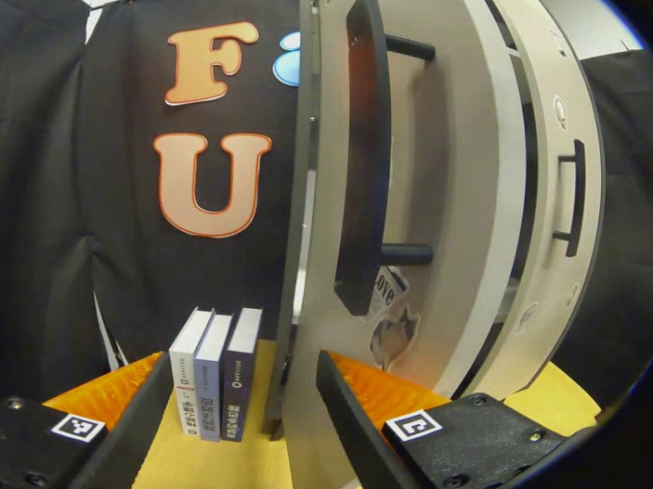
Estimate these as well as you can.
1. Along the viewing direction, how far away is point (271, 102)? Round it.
That's 27 in.
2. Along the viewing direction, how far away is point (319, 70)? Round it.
That's 11 in.
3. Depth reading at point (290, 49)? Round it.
Approximately 26 in.
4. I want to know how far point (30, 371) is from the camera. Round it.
About 16 in.
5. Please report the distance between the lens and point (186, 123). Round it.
The depth is 27 in.
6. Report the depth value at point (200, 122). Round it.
I'd say 27 in.
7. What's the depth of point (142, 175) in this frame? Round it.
That's 27 in.
